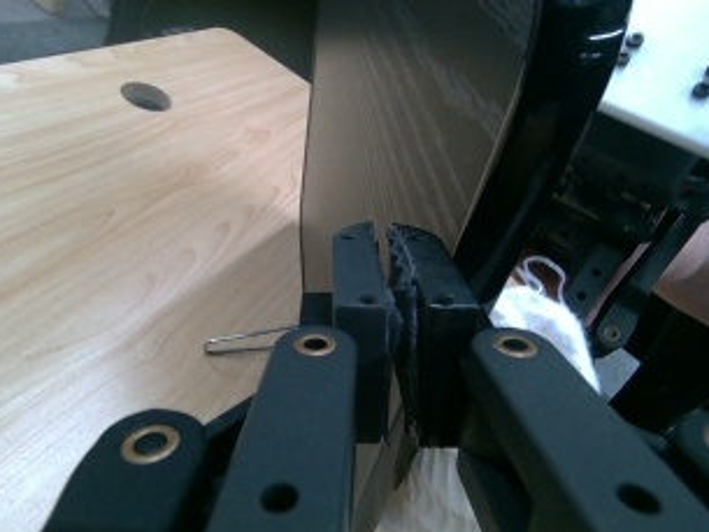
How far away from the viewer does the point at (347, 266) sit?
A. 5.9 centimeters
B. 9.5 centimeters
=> B
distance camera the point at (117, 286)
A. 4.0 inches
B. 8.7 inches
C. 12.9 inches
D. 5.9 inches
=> C
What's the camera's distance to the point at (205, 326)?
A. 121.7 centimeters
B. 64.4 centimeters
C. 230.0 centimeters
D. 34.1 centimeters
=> D
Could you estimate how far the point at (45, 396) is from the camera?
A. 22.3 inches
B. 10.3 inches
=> B
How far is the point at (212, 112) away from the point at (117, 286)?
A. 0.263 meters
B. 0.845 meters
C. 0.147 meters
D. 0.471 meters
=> A
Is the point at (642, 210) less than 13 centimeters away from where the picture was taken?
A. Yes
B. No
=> B
